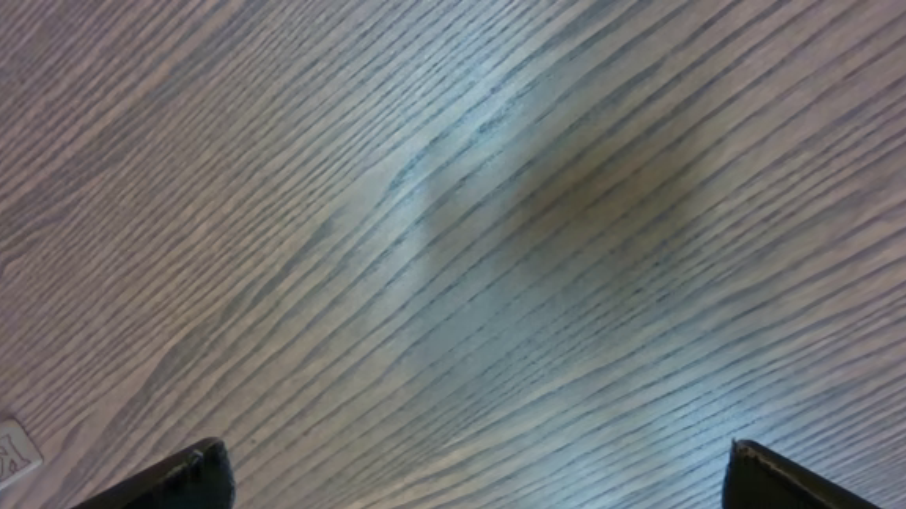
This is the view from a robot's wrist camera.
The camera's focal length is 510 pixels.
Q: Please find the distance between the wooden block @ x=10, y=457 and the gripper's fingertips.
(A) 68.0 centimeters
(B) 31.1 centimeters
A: B
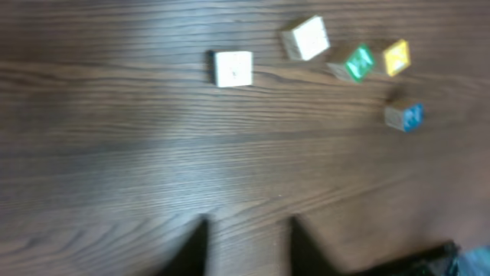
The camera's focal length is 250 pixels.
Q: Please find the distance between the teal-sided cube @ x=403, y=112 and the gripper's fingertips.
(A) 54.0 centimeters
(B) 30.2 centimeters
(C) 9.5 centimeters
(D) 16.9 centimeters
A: B
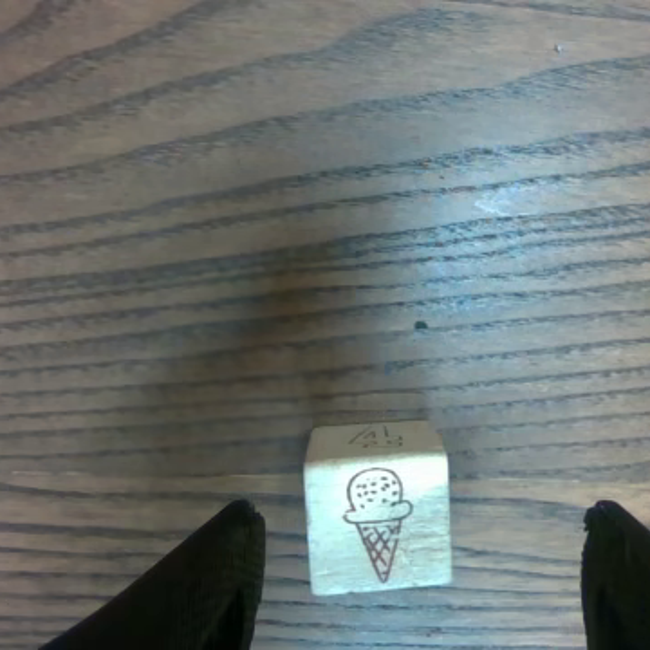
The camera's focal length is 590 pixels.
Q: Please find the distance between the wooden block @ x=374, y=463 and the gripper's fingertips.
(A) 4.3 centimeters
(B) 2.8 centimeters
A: B
